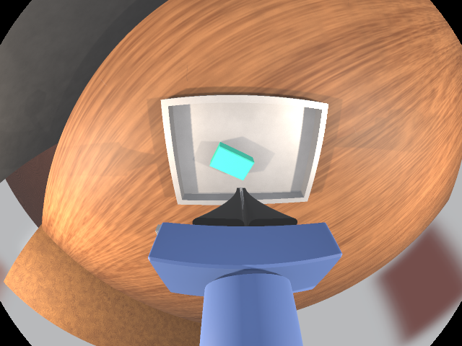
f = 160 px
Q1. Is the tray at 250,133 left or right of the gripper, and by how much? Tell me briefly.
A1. That's 0.014 m to the right.

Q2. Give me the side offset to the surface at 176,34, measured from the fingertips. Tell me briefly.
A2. My estimate is 0.067 m to the left.

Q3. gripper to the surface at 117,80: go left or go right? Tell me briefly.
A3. Confirmed: left.

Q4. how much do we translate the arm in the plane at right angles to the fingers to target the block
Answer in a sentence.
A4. Move the gripper 0.007 m to the left and 0.005 m up.

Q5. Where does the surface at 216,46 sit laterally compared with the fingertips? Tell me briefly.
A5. Best guess: 0.023 m to the left.

